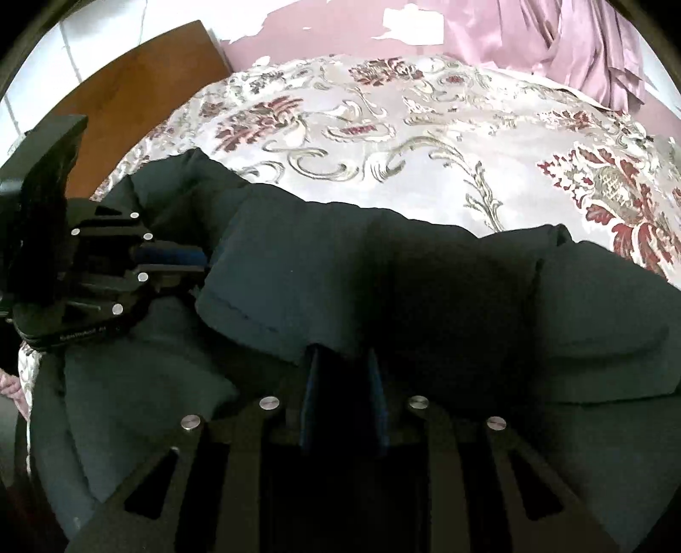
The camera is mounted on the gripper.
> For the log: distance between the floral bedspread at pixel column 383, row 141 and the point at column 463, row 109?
About 293mm
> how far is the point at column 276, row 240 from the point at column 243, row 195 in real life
About 52mm
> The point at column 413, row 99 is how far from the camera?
About 365mm
